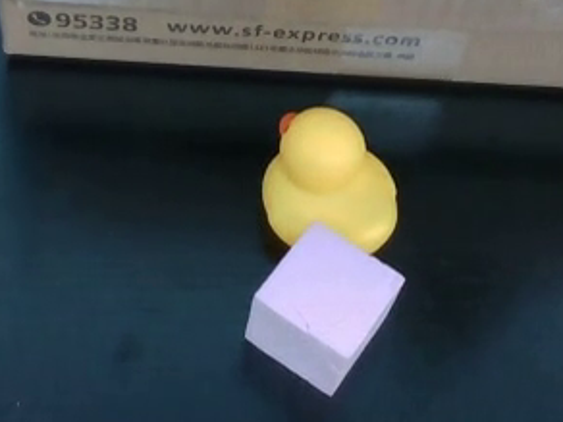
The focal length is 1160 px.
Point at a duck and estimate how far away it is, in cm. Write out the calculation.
Position in the image: (326, 180)
Endpoints: (267, 170), (394, 185)
Size in pixels = sqrt((394 - 267)**2 + (185 - 170)**2) = 128 px
True size ~ 4.7 cm
Depth = focal length * true size / size in pixels = 1160 * 4.7 / 128 = 42.6 cm
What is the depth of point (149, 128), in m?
0.45
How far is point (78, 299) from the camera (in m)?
0.41
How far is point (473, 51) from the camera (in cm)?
45.0
